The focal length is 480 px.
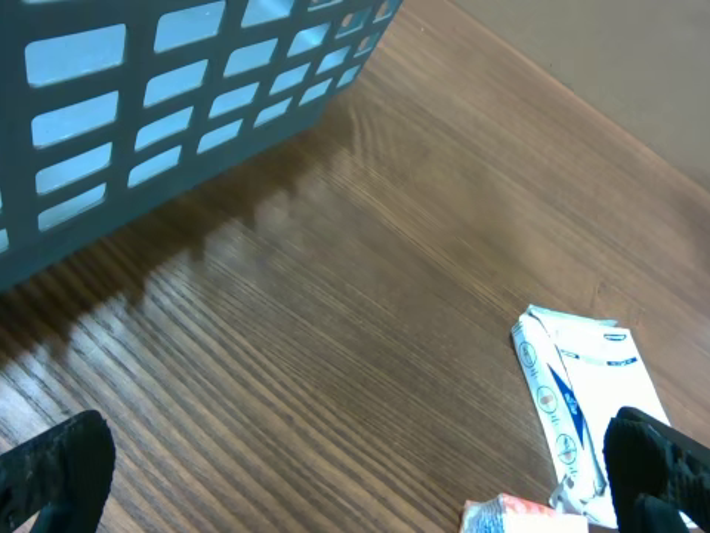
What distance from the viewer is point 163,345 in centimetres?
21.3

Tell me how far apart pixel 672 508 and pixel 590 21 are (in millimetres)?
568

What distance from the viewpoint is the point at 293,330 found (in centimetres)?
24.0

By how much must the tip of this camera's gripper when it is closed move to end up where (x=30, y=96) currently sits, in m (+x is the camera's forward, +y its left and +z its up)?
(0.026, 0.082, 0.077)

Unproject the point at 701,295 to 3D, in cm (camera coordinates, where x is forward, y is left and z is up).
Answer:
(40.8, -30.1, -2.5)

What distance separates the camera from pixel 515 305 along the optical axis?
1.022ft

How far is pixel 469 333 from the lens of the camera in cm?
28.3

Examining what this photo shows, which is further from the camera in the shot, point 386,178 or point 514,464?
point 386,178

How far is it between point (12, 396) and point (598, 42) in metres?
0.59

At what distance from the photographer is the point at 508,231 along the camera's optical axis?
0.35 m

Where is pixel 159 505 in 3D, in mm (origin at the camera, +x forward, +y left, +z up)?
(179, 73, -89)

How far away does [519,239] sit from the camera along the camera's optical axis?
35.3 cm

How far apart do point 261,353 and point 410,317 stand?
8.9 cm

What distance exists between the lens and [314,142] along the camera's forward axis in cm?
32.6

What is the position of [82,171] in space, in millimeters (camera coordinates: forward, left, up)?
(170, 96, 34)

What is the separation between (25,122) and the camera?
0.13 m

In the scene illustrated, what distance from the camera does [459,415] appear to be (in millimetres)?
249

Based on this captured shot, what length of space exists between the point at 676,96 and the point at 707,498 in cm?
57.6

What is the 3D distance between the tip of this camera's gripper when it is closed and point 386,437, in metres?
0.14

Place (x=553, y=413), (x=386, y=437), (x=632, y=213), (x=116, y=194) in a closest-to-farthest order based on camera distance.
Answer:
1. (x=116, y=194)
2. (x=386, y=437)
3. (x=553, y=413)
4. (x=632, y=213)

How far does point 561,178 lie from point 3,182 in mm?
409

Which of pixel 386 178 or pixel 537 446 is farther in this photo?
pixel 386 178

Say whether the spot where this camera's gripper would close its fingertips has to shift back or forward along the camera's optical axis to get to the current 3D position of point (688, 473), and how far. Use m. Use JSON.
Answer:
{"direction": "back", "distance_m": 0.025}

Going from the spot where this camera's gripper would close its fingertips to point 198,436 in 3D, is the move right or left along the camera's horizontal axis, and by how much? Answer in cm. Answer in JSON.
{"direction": "left", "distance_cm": 6.5}

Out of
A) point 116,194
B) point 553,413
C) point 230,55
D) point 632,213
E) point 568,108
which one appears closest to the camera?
point 230,55

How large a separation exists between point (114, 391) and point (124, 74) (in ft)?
0.41

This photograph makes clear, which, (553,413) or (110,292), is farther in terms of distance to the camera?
(553,413)
